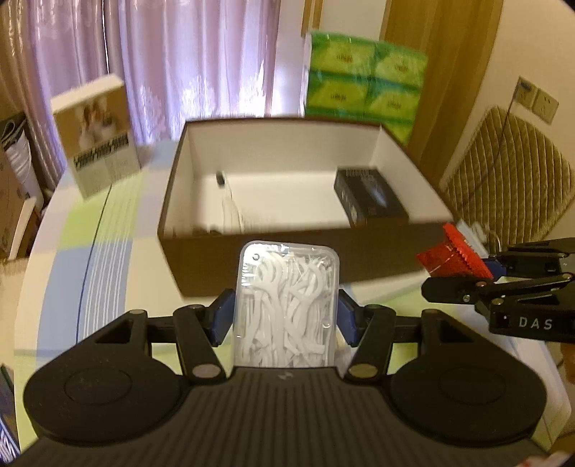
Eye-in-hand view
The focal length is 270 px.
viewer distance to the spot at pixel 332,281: 0.139 m
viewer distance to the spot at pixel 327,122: 0.419 m
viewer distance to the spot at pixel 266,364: 0.119 m
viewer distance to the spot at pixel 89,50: 0.758 m
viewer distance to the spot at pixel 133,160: 0.431 m
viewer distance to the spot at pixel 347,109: 0.518 m
